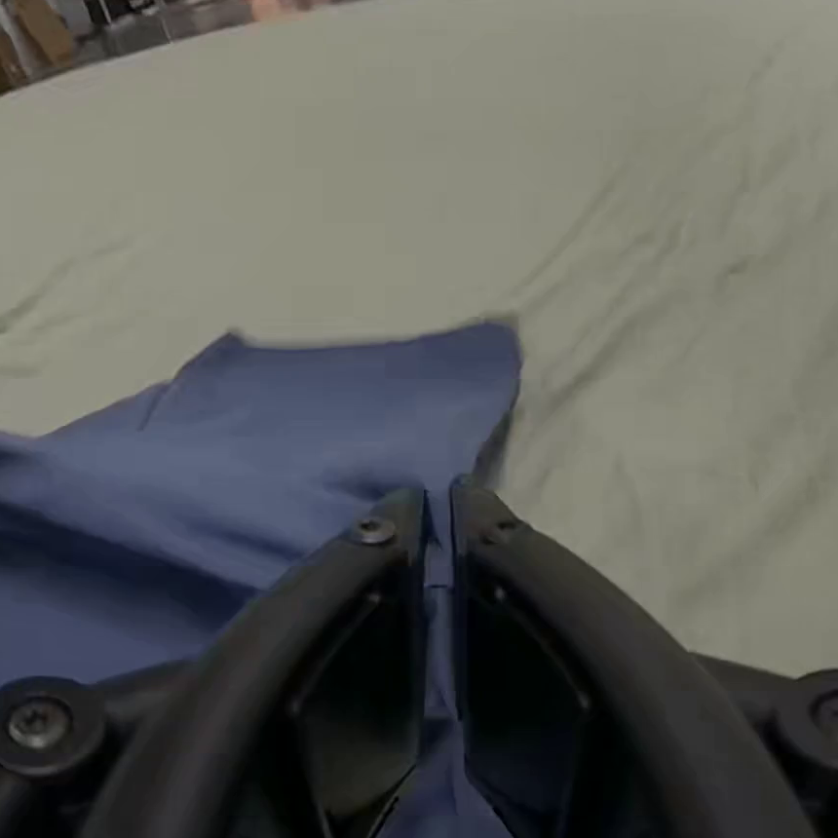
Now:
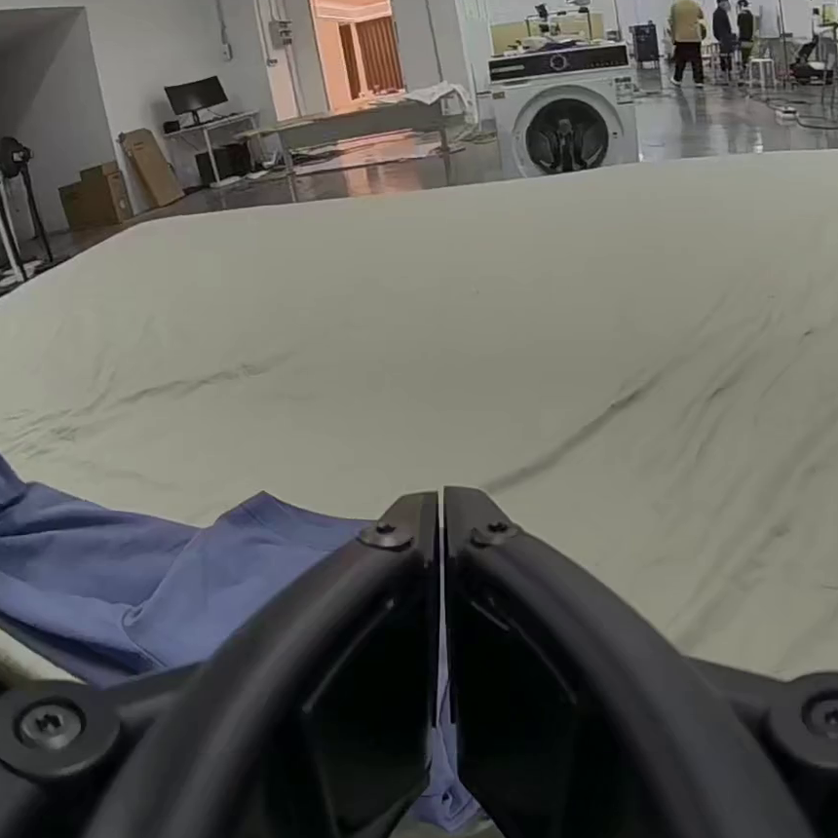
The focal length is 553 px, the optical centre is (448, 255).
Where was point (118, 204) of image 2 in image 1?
[8, 68]
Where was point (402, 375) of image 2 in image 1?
[134, 336]
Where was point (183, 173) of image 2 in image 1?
[73, 22]
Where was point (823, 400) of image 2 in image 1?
[752, 427]
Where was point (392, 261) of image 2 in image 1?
[190, 130]
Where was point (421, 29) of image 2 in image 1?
out of view
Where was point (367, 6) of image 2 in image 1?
out of view
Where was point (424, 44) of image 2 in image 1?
out of view
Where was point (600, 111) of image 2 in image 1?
out of view
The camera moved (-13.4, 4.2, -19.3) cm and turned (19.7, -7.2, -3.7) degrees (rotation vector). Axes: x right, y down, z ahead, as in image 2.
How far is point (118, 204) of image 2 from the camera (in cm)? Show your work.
Same point in image 1: (8, 68)
Lens distortion: too large to triangulate
Depth by eye ≈ 512.1 cm
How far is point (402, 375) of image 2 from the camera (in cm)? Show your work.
Same point in image 1: (134, 336)
Lens distortion: too large to triangulate
Depth by eye ≈ 51.4 cm
